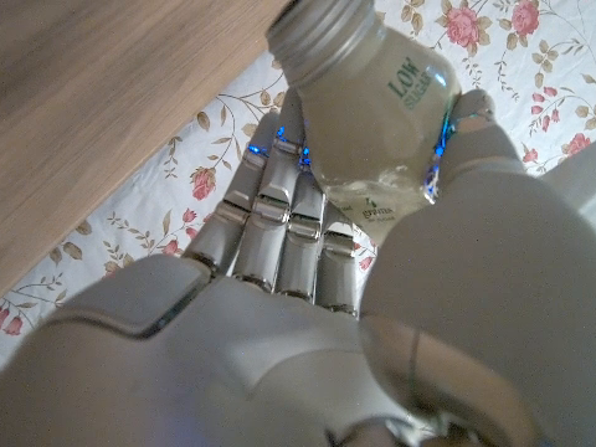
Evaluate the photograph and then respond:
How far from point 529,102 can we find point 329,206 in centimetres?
47.0

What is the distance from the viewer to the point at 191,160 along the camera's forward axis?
0.380 m

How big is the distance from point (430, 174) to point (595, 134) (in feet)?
1.749

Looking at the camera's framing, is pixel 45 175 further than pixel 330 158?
Yes

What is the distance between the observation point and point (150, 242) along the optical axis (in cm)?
38.5

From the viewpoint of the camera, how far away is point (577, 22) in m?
0.414

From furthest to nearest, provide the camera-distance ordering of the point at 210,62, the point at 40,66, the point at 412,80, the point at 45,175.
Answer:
the point at 210,62, the point at 45,175, the point at 40,66, the point at 412,80

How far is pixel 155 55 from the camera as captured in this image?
0.818 ft

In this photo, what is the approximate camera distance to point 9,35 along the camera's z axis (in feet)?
0.502

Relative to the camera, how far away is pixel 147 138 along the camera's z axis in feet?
1.112

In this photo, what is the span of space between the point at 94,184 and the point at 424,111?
366mm

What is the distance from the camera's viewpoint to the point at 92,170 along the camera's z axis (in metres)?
0.306

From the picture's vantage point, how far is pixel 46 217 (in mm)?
307

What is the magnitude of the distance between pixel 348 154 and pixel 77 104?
0.238 meters

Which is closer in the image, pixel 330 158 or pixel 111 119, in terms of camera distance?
pixel 330 158

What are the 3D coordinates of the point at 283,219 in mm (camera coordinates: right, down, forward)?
(-6, -2, 112)

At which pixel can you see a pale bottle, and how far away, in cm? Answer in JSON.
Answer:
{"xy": [373, 92], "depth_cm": 9.7}

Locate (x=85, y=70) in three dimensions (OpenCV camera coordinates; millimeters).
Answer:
(-157, -104, 206)
